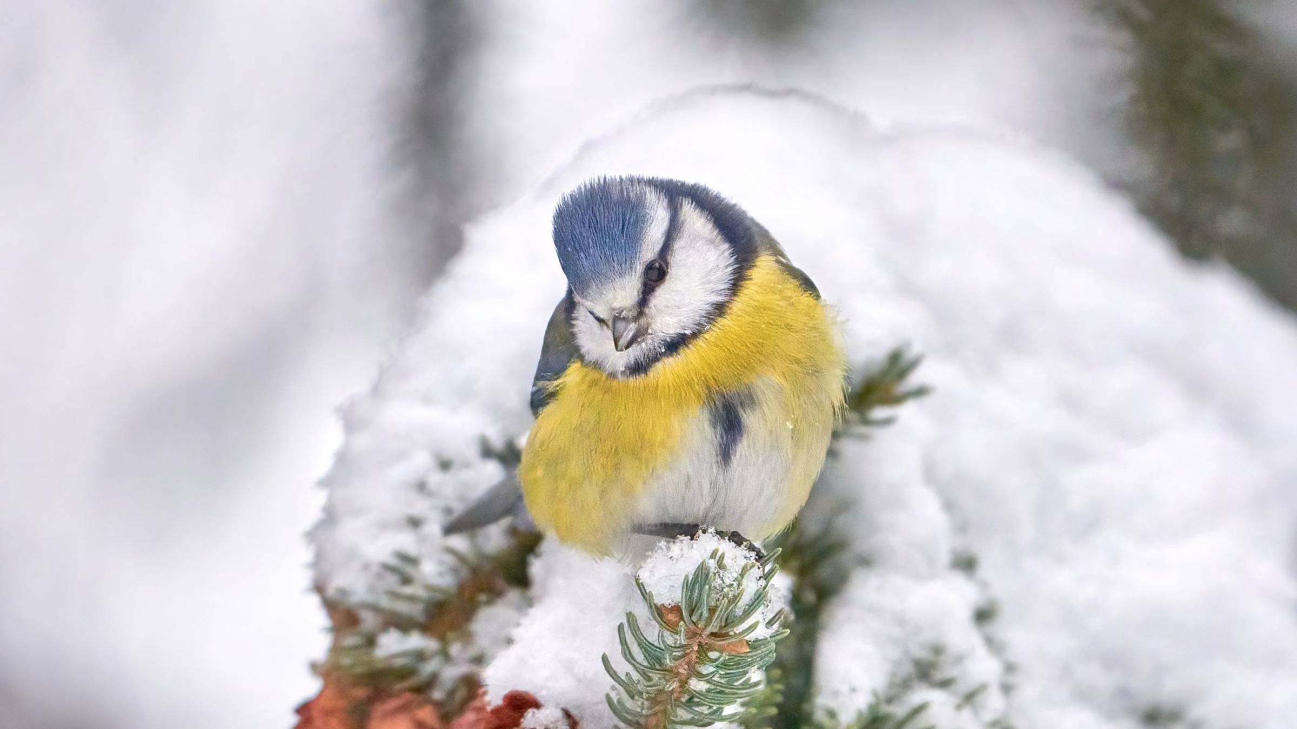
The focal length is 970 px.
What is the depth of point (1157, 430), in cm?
23.1
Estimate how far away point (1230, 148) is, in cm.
23.5
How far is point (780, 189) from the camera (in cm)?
23.9
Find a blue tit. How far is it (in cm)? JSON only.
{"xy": [672, 375], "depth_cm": 17.6}
